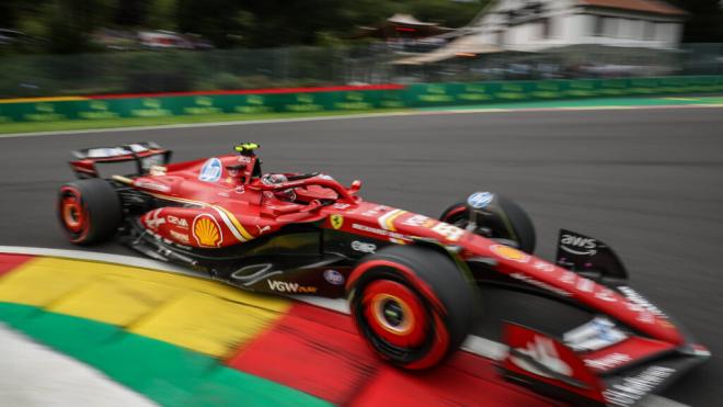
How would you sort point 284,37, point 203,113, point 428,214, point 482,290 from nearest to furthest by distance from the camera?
point 482,290
point 428,214
point 203,113
point 284,37

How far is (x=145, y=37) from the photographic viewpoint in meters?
36.1

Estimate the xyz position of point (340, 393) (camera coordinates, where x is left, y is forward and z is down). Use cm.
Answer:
(12, 314, 110)

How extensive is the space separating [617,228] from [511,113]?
974cm

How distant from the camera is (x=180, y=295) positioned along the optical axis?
14.2 feet

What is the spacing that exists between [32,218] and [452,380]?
215 inches

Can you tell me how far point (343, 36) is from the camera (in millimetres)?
33094

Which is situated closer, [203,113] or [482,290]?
[482,290]

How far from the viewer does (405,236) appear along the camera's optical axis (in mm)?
3695

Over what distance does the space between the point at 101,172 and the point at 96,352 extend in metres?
6.04

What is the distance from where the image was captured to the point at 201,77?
697 inches

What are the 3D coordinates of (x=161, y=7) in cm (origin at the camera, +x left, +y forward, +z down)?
(1179, 3203, -1157)

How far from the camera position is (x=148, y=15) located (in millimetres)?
42375

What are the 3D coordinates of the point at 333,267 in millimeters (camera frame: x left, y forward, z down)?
(204, 3957, 463)

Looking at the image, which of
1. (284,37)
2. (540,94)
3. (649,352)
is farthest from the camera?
(284,37)

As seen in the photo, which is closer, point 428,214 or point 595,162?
point 428,214

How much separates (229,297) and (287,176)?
1153 millimetres

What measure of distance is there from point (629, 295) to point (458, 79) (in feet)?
53.1

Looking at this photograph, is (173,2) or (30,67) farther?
(173,2)

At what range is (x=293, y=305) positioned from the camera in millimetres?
4148

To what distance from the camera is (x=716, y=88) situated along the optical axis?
69.1 ft

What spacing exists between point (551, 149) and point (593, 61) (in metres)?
12.7

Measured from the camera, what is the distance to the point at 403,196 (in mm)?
7188
